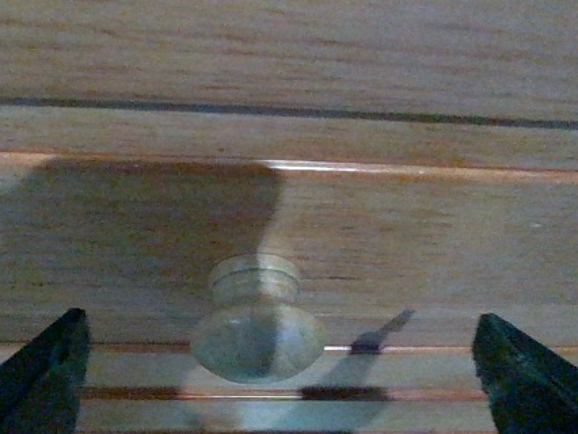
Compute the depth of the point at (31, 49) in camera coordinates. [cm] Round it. 6 centimeters
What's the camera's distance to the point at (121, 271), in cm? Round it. 10 centimeters
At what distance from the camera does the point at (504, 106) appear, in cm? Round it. 8 centimeters
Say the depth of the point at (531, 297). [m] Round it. 0.12 meters
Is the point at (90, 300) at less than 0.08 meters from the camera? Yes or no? No
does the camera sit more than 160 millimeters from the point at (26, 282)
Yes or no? No
